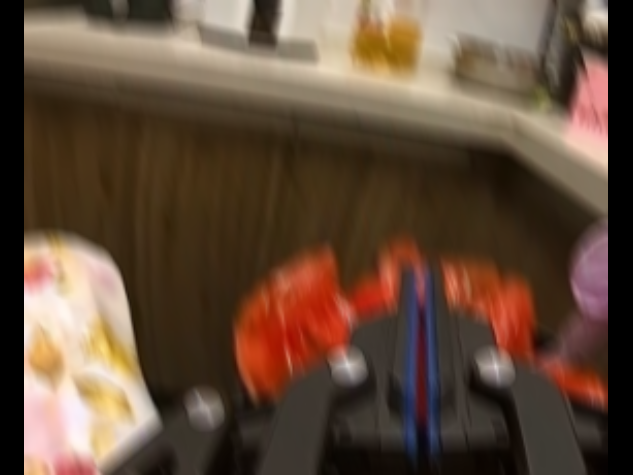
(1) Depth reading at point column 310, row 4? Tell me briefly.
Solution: 83.8 centimetres.
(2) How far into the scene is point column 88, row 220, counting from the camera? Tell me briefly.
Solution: The depth is 73.9 centimetres.
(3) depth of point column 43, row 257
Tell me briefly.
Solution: 38.2 centimetres, roughly.
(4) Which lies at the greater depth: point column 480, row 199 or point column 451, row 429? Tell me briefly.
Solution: Point column 480, row 199 is deeper.
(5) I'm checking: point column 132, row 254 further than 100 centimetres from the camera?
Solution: No
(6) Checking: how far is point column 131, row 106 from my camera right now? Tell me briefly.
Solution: Around 65.4 centimetres.
